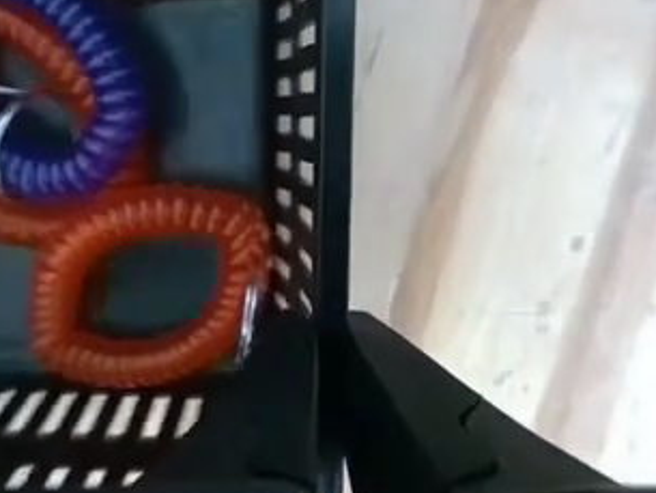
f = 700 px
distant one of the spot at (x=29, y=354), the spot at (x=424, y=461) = the spot at (x=29, y=354)
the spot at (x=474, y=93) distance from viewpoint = 17 cm
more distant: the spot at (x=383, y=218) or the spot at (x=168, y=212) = the spot at (x=383, y=218)
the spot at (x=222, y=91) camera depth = 16 cm
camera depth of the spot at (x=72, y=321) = 15 cm
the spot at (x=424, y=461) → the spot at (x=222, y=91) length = 11 cm
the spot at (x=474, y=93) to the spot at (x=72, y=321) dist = 11 cm
